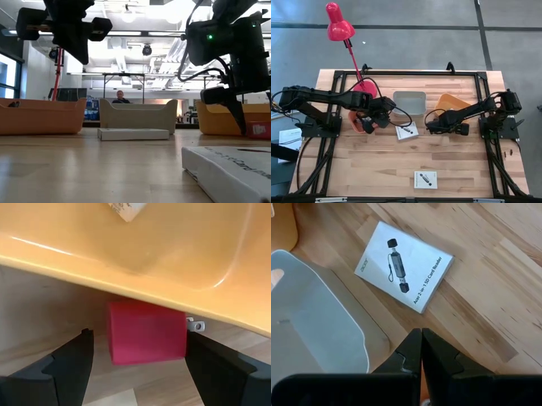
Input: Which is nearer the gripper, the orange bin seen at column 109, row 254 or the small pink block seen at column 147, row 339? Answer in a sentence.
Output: The small pink block is nearer.
